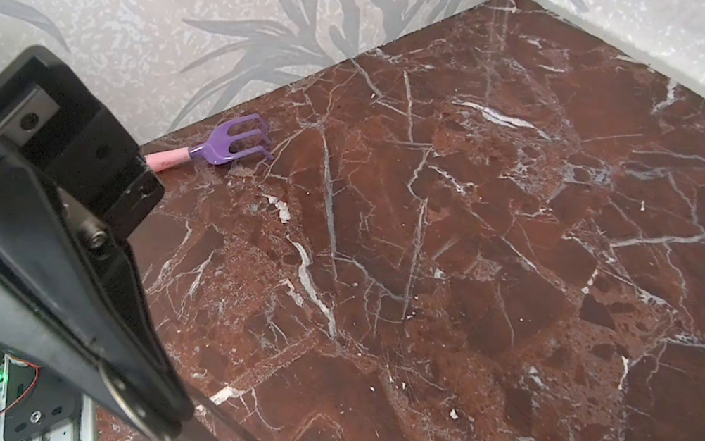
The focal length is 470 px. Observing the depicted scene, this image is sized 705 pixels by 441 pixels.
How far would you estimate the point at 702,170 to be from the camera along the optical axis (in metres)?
0.527

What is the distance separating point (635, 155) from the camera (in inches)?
21.55

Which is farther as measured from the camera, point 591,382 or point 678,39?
point 678,39

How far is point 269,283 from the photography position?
0.486 metres

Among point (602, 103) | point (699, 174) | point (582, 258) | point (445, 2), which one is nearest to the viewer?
point (582, 258)

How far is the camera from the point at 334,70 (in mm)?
708

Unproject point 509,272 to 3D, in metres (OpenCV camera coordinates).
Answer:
(0.140, 0.045, 0.473)

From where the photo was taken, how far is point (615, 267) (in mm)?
467

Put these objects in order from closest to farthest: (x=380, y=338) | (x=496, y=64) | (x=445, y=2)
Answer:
(x=380, y=338) < (x=496, y=64) < (x=445, y=2)

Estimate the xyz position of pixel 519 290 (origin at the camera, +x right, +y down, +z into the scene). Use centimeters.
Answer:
(14.5, 5.9, 45.9)

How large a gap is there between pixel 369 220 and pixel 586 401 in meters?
0.241

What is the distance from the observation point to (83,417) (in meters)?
0.409

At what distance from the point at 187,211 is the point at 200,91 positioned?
0.240m

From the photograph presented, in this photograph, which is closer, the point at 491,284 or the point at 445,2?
the point at 491,284

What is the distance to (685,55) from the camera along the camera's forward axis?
24.97 inches

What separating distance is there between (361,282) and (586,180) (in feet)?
0.829

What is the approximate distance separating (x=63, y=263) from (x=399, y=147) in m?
0.499

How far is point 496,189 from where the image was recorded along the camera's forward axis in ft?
1.758

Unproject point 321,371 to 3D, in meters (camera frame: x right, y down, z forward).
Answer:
(-0.030, 0.125, 0.424)

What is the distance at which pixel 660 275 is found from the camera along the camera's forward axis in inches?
18.06

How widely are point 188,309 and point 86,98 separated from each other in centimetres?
36.2

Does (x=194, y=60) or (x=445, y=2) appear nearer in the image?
(x=194, y=60)

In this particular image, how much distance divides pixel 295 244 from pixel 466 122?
0.258 metres
